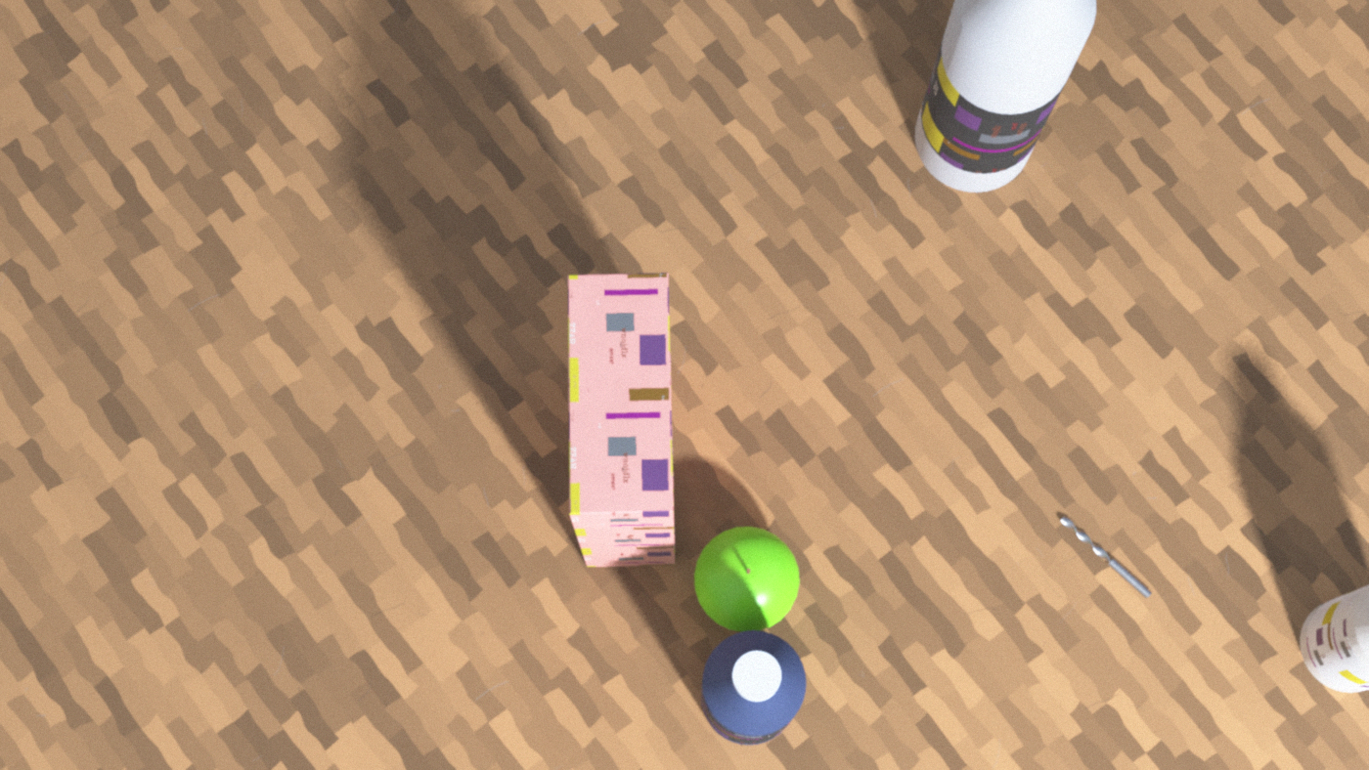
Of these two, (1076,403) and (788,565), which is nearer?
(788,565)

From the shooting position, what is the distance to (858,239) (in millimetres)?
1427

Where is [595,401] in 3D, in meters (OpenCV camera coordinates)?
(-0.055, 0.010, 1.175)

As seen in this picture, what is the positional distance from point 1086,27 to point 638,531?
42.5 centimetres

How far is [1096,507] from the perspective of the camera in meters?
1.379

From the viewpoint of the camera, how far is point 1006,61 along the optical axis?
1.209 m

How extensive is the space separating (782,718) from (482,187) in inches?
18.46

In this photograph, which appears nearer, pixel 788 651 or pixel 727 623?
pixel 788 651

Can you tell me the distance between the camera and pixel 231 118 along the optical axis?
4.758 ft

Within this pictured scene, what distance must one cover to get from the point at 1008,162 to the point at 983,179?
31mm

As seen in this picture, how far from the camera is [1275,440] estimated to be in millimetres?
1391

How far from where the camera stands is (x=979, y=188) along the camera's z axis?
1.427 metres

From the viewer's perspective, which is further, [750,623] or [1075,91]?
[1075,91]

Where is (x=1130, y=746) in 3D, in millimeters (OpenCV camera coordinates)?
(310, 251, 1339)

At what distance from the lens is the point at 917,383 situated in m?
1.401

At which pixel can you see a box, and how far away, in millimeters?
[621, 418], 1173 millimeters

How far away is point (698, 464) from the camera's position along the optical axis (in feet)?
4.549

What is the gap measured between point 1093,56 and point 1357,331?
284 millimetres
